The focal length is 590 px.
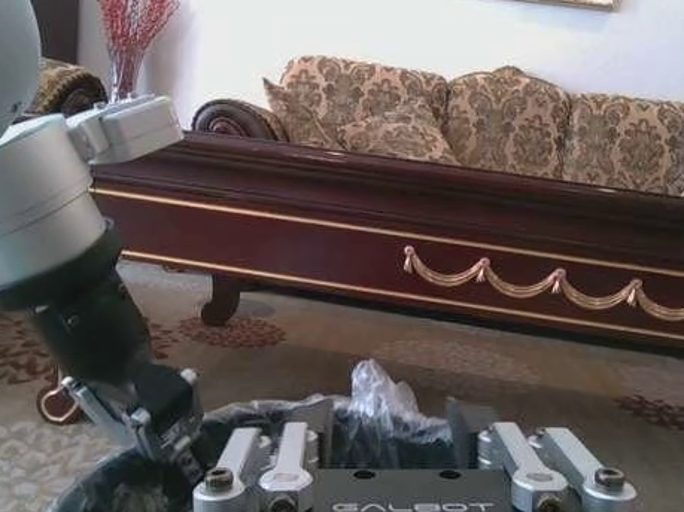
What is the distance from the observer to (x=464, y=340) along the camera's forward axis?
1.835 meters

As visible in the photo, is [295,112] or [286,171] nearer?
[286,171]

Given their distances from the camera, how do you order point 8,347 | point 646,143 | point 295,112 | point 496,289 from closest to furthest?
point 496,289 < point 8,347 < point 295,112 < point 646,143

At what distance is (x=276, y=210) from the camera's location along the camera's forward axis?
883 mm

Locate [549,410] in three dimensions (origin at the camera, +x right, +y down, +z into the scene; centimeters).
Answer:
(48.2, 35.9, 132.2)

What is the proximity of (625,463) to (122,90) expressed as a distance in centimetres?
264.8

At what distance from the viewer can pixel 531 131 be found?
248.7cm

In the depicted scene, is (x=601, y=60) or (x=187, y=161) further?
(x=601, y=60)

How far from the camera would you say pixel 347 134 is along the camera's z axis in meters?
2.421

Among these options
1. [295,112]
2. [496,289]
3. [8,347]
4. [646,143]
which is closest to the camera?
[496,289]

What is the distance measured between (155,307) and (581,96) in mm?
1961

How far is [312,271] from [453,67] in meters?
2.199

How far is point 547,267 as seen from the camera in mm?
833

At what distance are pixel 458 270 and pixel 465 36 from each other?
7.320 ft

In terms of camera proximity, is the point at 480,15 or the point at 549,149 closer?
the point at 549,149

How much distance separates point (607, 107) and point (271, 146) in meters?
2.064

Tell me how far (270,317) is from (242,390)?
0.597m

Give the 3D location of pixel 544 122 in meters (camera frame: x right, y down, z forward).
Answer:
(0.867, -0.570, 2.486)

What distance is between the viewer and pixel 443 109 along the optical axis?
8.375 feet

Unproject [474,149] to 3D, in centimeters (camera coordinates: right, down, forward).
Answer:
(57.0, -45.6, 250.8)

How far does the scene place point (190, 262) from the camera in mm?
920

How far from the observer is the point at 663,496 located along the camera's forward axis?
970 millimetres

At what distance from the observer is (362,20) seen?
9.323 ft
